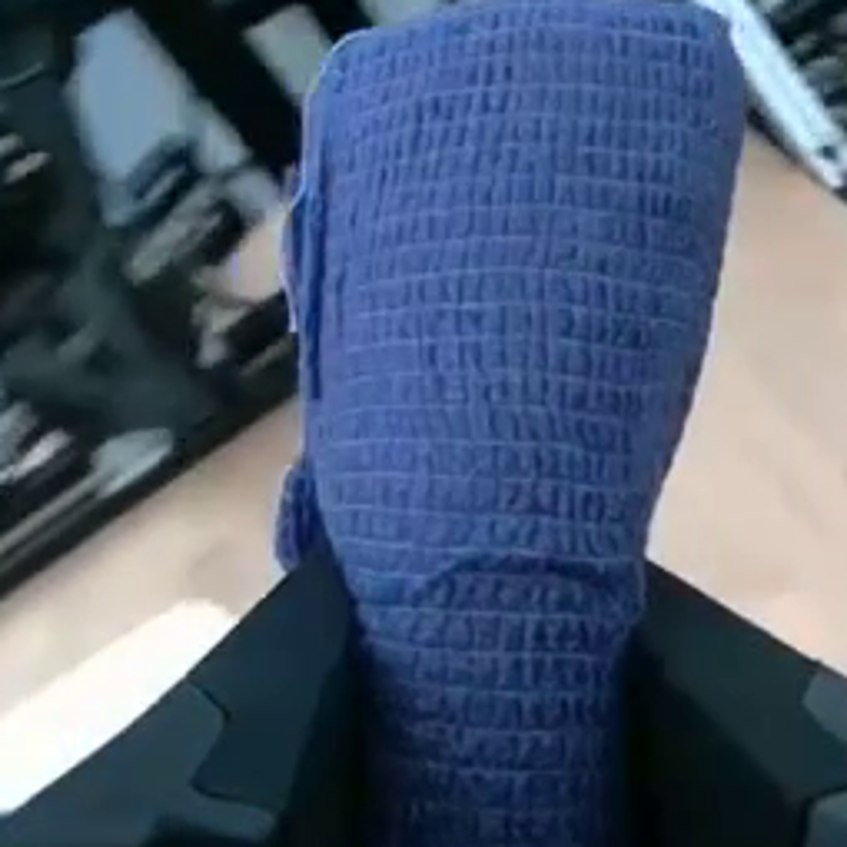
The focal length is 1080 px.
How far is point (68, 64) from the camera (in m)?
0.520
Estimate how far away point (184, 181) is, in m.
0.460
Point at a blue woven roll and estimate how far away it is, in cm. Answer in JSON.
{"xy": [519, 406], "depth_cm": 8.7}
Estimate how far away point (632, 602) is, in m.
0.085
